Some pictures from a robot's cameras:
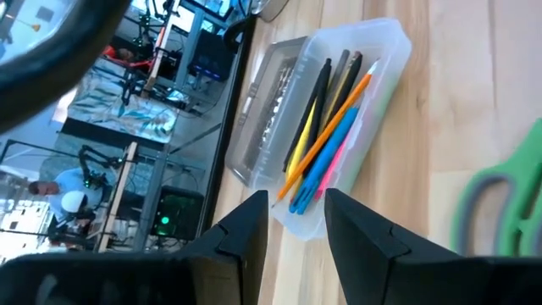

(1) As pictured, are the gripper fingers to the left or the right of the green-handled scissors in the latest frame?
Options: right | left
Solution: left
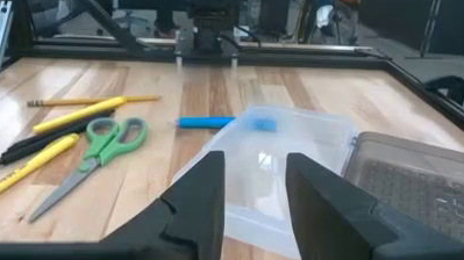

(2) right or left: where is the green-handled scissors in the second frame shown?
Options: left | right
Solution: left
